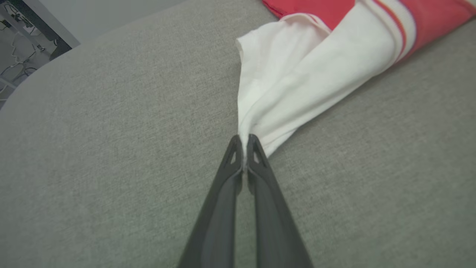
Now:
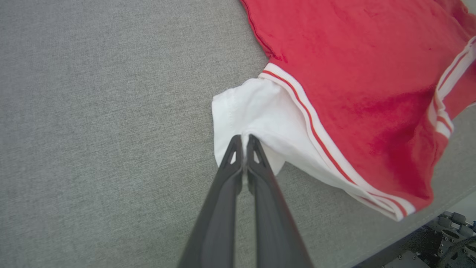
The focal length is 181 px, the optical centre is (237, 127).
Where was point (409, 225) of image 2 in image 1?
out of view
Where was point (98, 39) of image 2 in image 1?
[185, 113]
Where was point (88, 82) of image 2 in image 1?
[183, 167]
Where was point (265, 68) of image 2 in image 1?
moved
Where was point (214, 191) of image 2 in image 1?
on the gripper
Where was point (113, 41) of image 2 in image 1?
[202, 113]
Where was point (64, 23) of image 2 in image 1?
[147, 101]
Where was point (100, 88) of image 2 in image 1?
[198, 173]
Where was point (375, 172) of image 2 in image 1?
out of view
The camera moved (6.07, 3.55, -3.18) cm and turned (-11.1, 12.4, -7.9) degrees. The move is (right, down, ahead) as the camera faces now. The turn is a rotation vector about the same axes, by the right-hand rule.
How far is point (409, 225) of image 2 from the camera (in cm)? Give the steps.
Same point in image 1: out of view, so can't triangulate
Depth ≈ 16.1 cm
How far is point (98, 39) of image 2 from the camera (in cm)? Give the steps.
Same point in image 1: (185, 113)
Lens distortion: too large to triangulate
Depth ≈ 16.4 cm
